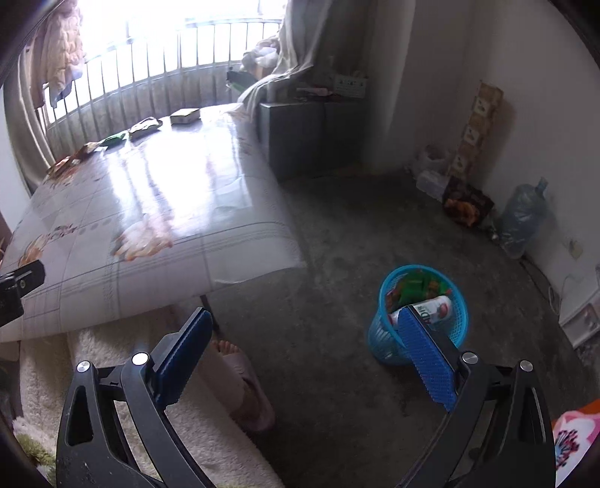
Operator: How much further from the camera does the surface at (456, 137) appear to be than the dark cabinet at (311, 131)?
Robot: 8.2 in
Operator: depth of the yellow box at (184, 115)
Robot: 17.0 in
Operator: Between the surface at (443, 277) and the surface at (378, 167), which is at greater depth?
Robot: The surface at (378, 167)
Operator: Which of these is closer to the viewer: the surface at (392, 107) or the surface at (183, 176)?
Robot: The surface at (183, 176)
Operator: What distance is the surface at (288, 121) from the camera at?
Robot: 35.1 in
